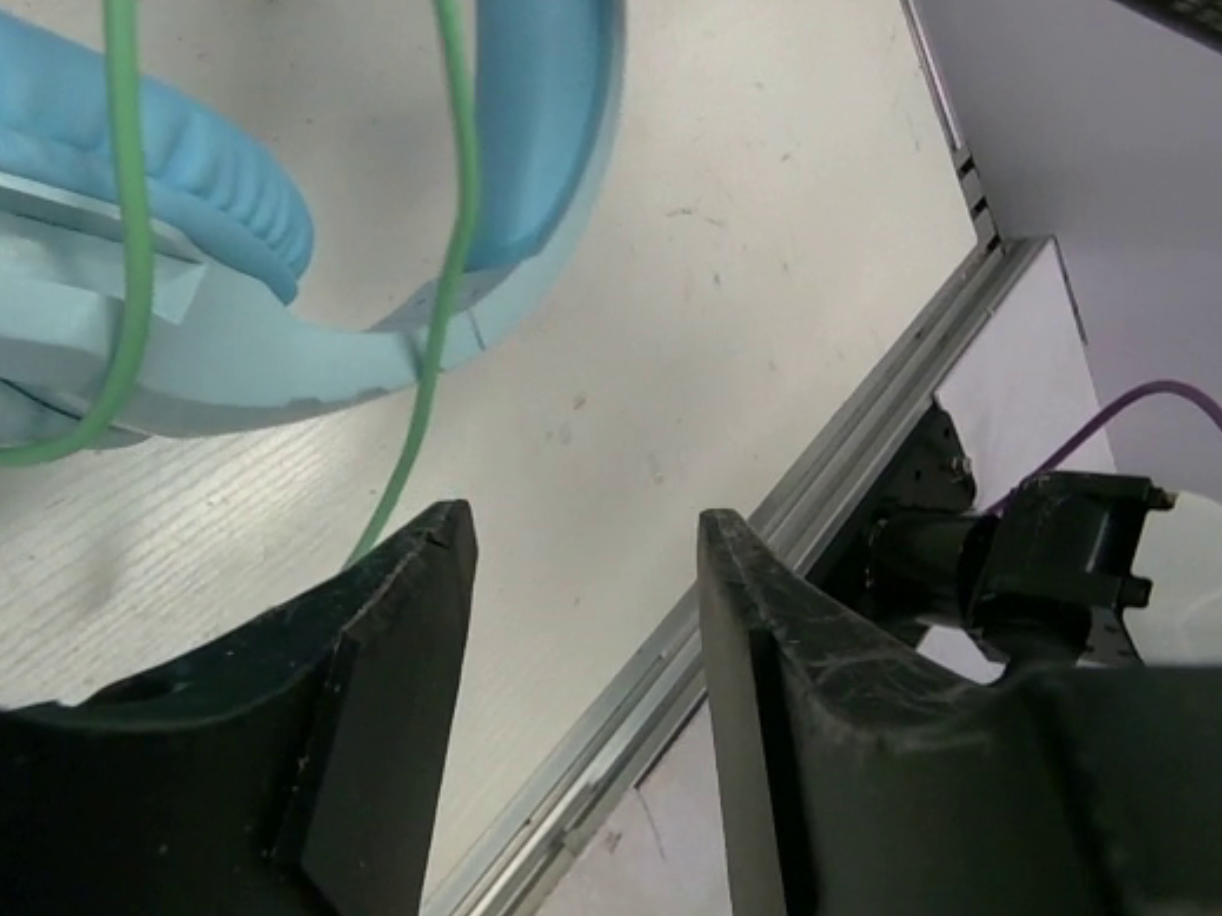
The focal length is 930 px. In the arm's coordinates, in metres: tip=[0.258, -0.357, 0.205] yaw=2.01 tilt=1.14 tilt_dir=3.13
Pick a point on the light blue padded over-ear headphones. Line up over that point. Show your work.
Light blue padded over-ear headphones: pixel (3, 286)
Where the gripper would land: (203, 510)
Offset right in the image ≈ -0.075 m
Offset up in the image ≈ 0.035 m
Image right, in the arm's axes = (cos(yaw), sin(yaw)) = (cos(2.01), sin(2.01)) = (-0.425, 0.905)
Image up, in the arm's axes = (-sin(yaw), cos(yaw)) = (-0.905, -0.425)
Move = offset right × image right + offset up × image up = -0.075 × (-0.425, 0.905) + 0.035 × (-0.905, -0.425) = (0.000, -0.083) m
New position = tip + move = (0.258, -0.357) + (0.000, -0.083) = (0.258, -0.440) m
Distance to move = √(0.000² + (-0.083)²) = 0.083 m
Already lined up (within 0.02 m)? 0.083 ≥ 0.02, so no
